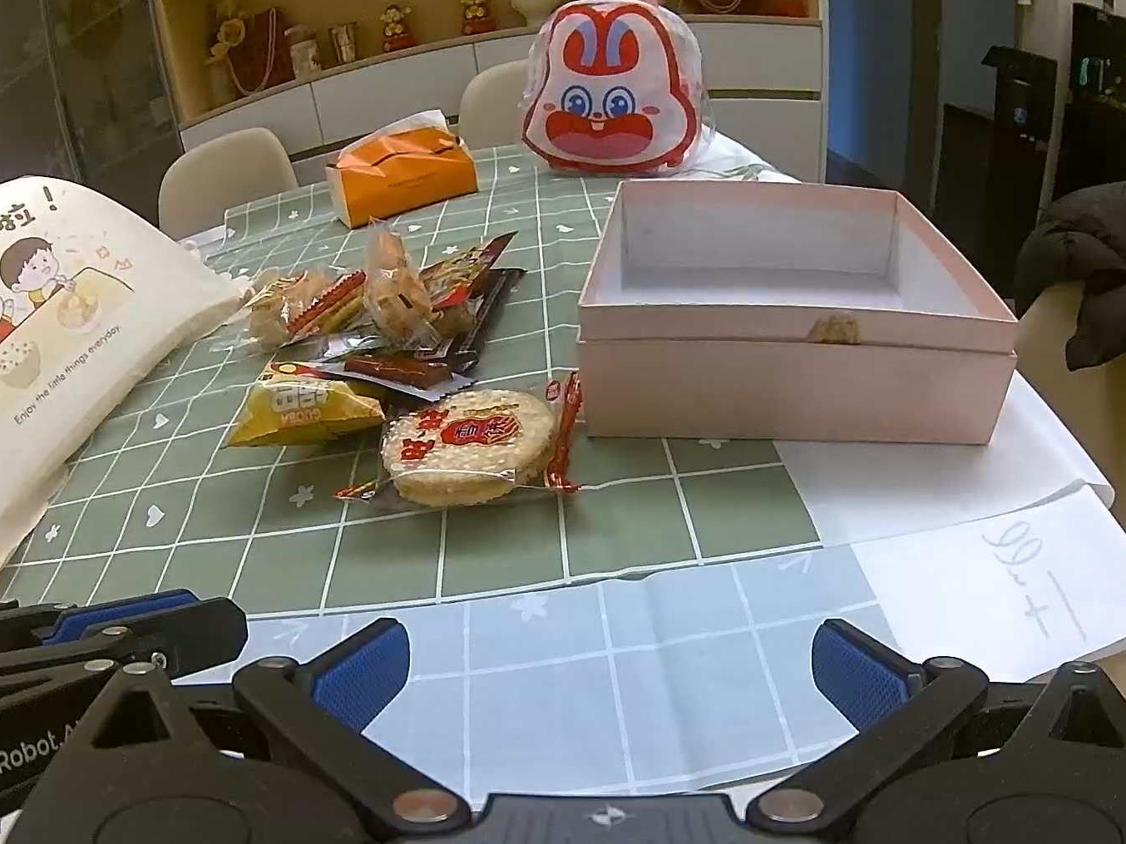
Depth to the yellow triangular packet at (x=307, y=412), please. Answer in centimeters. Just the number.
27.4
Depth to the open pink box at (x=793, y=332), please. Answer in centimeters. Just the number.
24.8
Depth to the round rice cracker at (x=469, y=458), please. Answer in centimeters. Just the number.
25.2
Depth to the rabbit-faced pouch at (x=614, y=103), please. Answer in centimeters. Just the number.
58.9
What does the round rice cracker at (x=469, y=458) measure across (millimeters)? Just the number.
79
